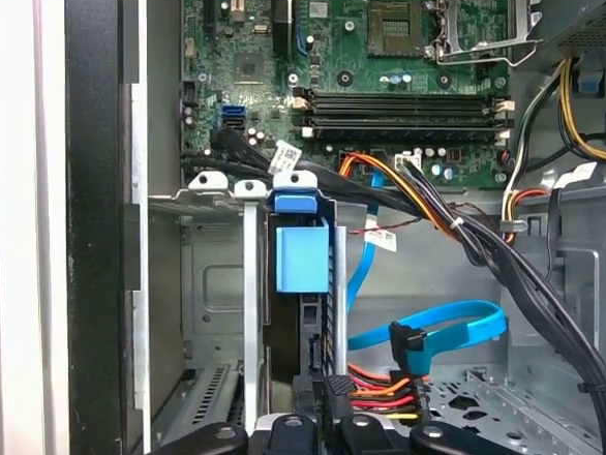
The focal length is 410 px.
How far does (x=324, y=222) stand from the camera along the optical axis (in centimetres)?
17.3

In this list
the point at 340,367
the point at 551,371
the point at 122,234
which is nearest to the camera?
the point at 122,234

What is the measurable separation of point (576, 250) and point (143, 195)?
0.789ft

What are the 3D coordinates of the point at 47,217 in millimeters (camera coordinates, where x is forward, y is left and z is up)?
(313, 200, 8)

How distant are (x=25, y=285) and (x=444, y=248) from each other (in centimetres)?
33.1

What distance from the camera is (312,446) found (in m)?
0.100

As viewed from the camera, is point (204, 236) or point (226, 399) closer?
point (226, 399)

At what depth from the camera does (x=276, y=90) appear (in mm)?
305

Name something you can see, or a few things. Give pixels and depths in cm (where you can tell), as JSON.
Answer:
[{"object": "metal drive cage", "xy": [251, 295], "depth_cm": 16.5}, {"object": "light blue flat data cable", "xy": [442, 334]}]

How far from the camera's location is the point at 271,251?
0.168 meters

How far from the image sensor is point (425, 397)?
0.175 metres

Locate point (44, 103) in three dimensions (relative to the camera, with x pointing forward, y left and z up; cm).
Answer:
(31.5, 20.1, 9.7)

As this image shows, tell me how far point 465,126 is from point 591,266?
0.128 meters

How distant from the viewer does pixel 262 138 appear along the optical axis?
0.294 meters

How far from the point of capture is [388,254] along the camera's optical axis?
0.327 metres

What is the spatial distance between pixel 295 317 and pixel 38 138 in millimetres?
272

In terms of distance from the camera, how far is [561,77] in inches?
11.79

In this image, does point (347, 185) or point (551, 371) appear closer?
point (347, 185)
